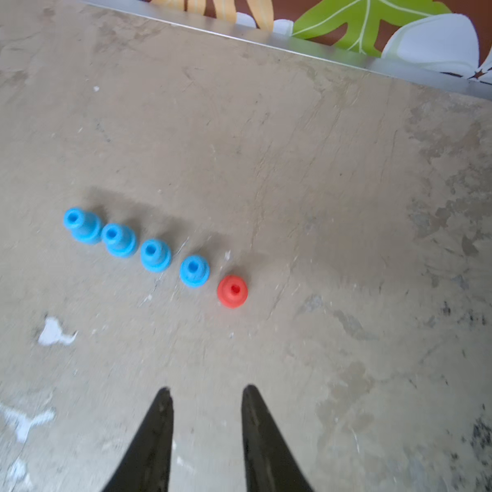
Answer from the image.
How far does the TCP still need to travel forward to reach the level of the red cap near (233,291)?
~0.117 m
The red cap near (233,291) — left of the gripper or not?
no
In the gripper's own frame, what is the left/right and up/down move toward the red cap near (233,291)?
right by 0.020 m, then down by 0.039 m
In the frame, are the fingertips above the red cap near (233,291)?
no
